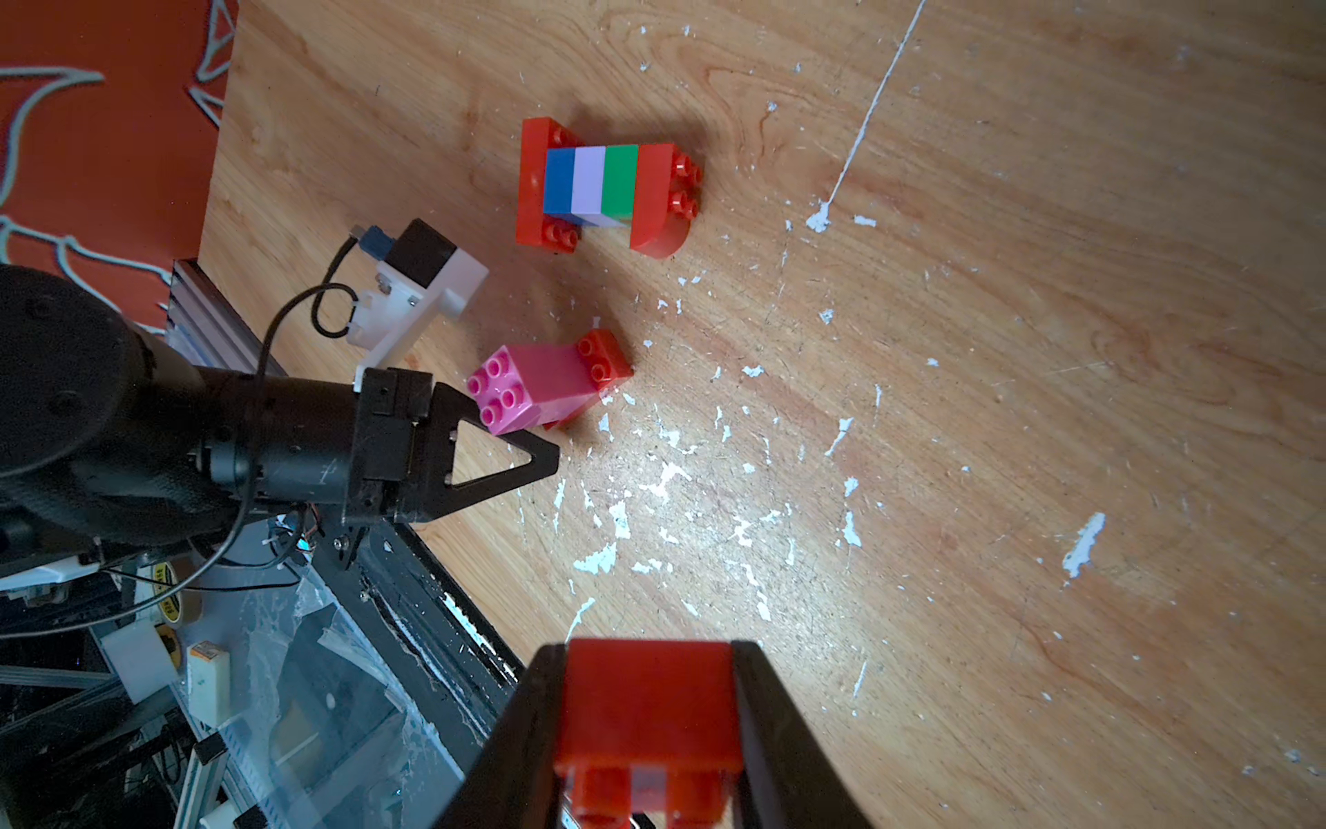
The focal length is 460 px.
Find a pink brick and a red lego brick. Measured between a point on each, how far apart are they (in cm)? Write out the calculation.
Pink brick: pixel (532, 384), depth ~ 24.7 cm
Red lego brick: pixel (670, 177), depth ~ 22.8 cm
Gap in the image plane ~ 11.9 cm
Depth gap = 24.7 - 22.8 = 1.9 cm
Total distance = sqrt(gap in the image plane**2 + depth gap**2) = sqrt(11.9**2 + 1.9**2) = 12.1 cm
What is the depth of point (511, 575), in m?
0.35
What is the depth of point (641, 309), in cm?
27.8
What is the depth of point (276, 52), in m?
0.41
